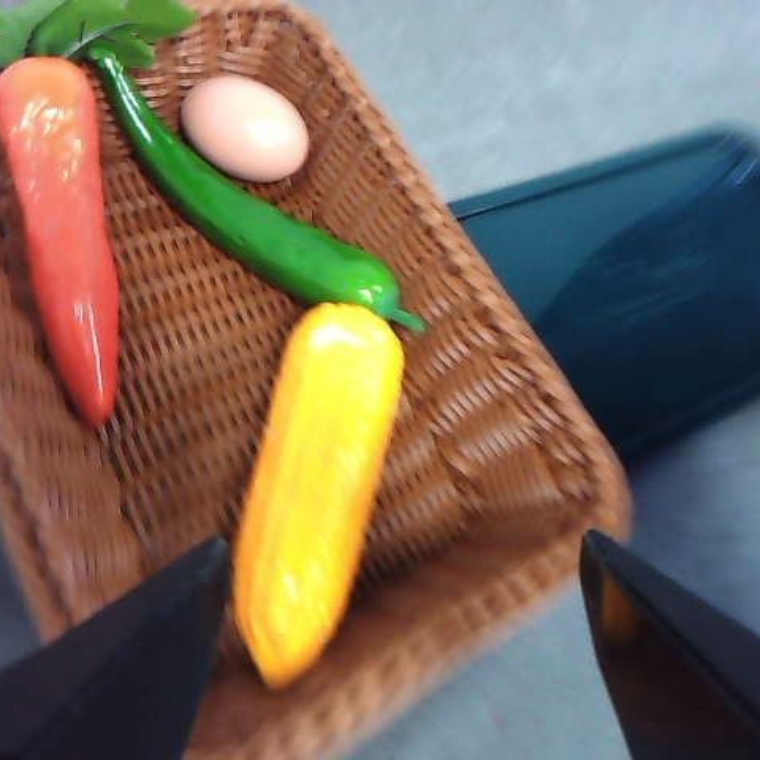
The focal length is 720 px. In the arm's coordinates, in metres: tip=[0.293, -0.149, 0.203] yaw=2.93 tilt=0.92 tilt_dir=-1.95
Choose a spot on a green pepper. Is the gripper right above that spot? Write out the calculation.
Green pepper: at (293, 254)
Spot straight below the gripper: (327, 673)
Offset right in the image ≈ -0.023 m
Offset up in the image ≈ 0.171 m
Image right, in the arm's axes = (cos(yaw), sin(yaw)) = (cos(2.93), sin(2.93)) = (-0.978, 0.210)
Image up, in the arm's axes = (-sin(yaw), cos(yaw)) = (-0.210, -0.978)
Move = offset right × image right + offset up × image up = -0.023 × (-0.978, 0.210) + 0.171 × (-0.210, -0.978) = (-0.013, -0.172) m
Goal = tip + move = (0.293, -0.149) + (-0.013, -0.172) = (0.280, -0.321) m
Length of the move = √((-0.013)² + (-0.172)²) = 0.172 m
Lined up (within 0.02 m)? 0.172 ≥ 0.02, so no
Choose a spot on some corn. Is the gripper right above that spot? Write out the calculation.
Corn: at (319, 467)
Spot straight below the gripper: (327, 673)
Offset right in the image ≈ -0.006 m
Offset up in the image ≈ 0.068 m
Image right, in the arm's axes = (cos(yaw), sin(yaw)) = (cos(2.93), sin(2.93)) = (-0.978, 0.210)
Image up, in the arm's axes = (-sin(yaw), cos(yaw)) = (-0.210, -0.978)
Move = offset right × image right + offset up × image up = -0.006 × (-0.978, 0.210) + 0.068 × (-0.210, -0.978) = (-0.008, -0.068) m
Goal = tip + move = (0.293, -0.149) + (-0.008, -0.068) = (0.285, -0.217) m
Length of the move = √((-0.008)² + (-0.068)²) = 0.068 m
Lined up (within 0.02 m)? 0.068 ≥ 0.02, so no
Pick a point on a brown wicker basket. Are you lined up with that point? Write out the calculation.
Brown wicker basket: at (501, 471)
Spot straight below the gripper: (327, 673)
Offset right in the image ≈ 0.071 m
Offset up in the image ≈ 0.085 m
Image right, in the arm's axes = (cos(yaw), sin(yaw)) = (cos(2.93), sin(2.93)) = (-0.978, 0.210)
Image up, in the arm's axes = (-sin(yaw), cos(yaw)) = (-0.210, -0.978)
Move = offset right × image right + offset up × image up = 0.071 × (-0.978, 0.210) + 0.085 × (-0.210, -0.978) = (-0.087, -0.068) m
Goal = tip + move = (0.293, -0.149) + (-0.087, -0.068) = (0.206, -0.217) m
Length of the move = √((-0.087)² + (-0.068)²) = 0.110 m
Lined up (within 0.02 m)? 0.110 ≥ 0.02, so no
